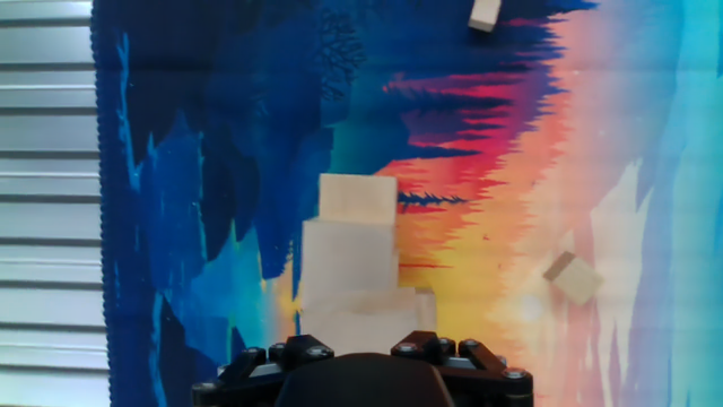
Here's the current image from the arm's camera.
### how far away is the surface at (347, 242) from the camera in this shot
33.6 centimetres

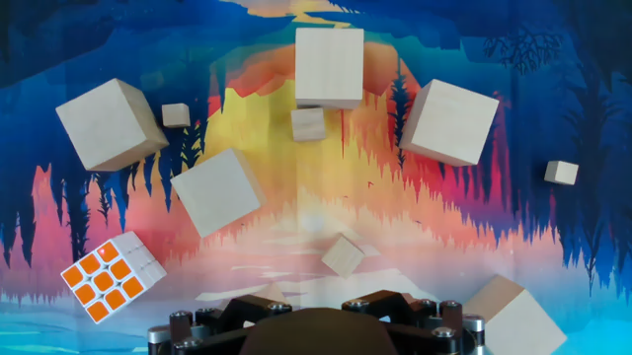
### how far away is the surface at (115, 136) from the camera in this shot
38.4 centimetres

